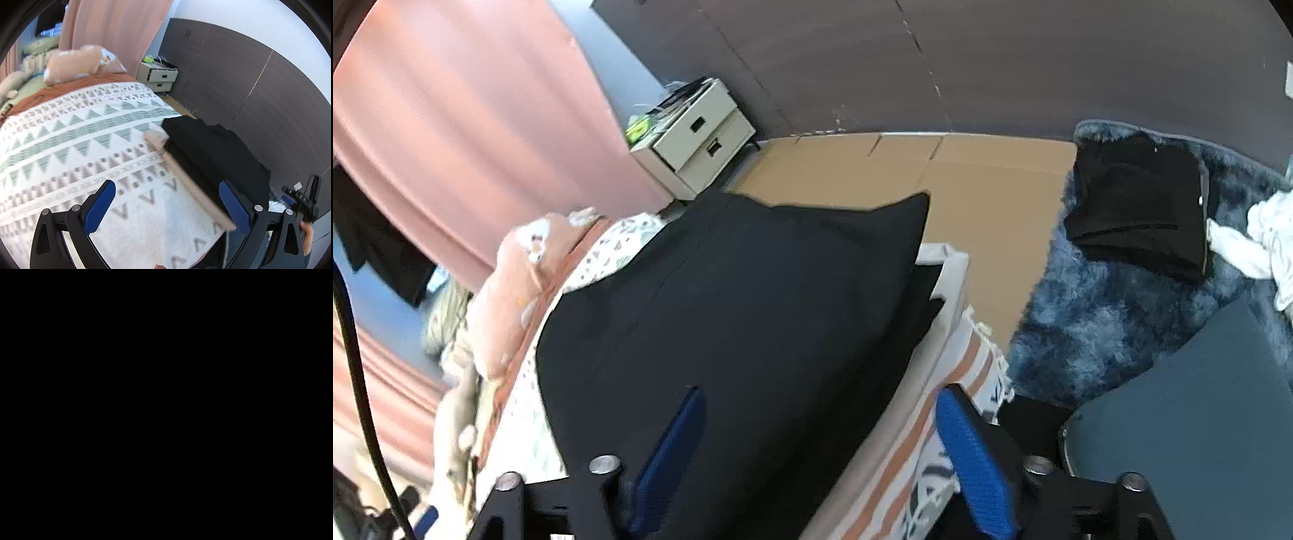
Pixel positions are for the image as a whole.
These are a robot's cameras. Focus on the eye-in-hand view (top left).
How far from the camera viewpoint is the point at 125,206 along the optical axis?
0.935 ft

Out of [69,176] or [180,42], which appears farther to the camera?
[180,42]

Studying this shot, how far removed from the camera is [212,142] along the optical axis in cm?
34.5

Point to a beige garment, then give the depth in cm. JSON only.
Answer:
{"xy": [190, 186], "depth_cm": 35.7}

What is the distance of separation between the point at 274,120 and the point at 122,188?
1.277 meters

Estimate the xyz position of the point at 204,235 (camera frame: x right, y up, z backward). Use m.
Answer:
(0.111, -0.265, -0.284)

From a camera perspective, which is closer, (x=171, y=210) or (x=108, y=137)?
(x=171, y=210)

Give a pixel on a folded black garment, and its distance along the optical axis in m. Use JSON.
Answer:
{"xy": [210, 149], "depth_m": 0.315}

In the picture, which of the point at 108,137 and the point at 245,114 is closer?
the point at 108,137

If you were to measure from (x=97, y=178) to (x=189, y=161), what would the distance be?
0.262 m

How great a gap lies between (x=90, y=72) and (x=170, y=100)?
1.169 meters

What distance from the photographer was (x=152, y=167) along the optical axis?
0.383 m

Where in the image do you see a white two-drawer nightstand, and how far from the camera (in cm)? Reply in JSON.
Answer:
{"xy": [158, 77], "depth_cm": 132.2}

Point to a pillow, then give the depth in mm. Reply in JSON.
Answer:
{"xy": [81, 61], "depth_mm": 599}

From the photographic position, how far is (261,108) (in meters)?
0.906

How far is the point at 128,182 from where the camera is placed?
329 mm

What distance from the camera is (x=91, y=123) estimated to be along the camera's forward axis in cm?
44.2

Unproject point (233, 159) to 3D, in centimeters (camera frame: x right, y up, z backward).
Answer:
(19.7, -4.5, -33.4)

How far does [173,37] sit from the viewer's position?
1284 millimetres

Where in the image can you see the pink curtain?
[107, 35]

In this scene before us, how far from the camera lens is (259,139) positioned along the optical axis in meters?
1.015

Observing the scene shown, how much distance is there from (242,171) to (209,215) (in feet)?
0.546

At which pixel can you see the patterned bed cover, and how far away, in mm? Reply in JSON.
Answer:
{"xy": [72, 145], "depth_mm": 356}
